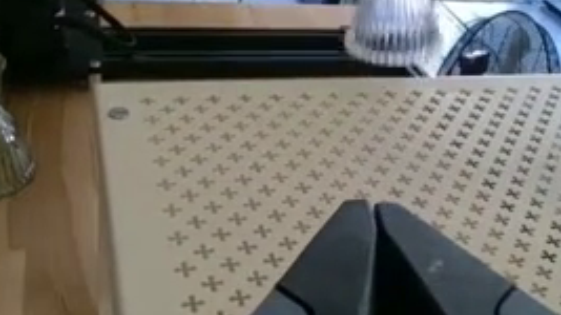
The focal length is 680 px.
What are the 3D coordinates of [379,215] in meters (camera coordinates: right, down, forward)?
(0.014, 0.008, 0.099)

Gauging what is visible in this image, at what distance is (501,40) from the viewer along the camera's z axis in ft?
5.599

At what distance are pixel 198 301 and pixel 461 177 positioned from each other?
0.140m

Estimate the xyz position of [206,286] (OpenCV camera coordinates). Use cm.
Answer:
(-2.4, 4.3, 23.6)

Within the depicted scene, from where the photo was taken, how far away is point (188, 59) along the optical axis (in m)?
0.663

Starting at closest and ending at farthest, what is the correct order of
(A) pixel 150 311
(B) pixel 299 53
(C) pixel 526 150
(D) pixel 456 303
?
(D) pixel 456 303 → (A) pixel 150 311 → (C) pixel 526 150 → (B) pixel 299 53

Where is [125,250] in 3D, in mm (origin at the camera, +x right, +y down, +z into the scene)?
(-54, 32, 245)

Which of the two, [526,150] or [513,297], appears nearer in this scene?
[513,297]

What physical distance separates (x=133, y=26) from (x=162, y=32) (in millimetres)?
43

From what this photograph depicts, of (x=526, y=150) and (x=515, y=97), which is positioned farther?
(x=515, y=97)

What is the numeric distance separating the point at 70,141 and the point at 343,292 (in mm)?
508

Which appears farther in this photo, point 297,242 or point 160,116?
point 160,116

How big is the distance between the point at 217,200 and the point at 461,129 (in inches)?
5.53

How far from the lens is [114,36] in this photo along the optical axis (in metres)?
0.655

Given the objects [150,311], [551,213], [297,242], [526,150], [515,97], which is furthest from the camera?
[515,97]

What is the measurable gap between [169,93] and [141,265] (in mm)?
118

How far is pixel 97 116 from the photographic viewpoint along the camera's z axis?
1.024 ft

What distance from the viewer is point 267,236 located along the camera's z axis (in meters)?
0.261

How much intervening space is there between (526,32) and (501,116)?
1.512 m

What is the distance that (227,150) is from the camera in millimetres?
304

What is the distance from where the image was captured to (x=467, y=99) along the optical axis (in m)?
0.371

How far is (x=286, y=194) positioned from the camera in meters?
0.284

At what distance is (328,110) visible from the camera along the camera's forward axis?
1.126 feet
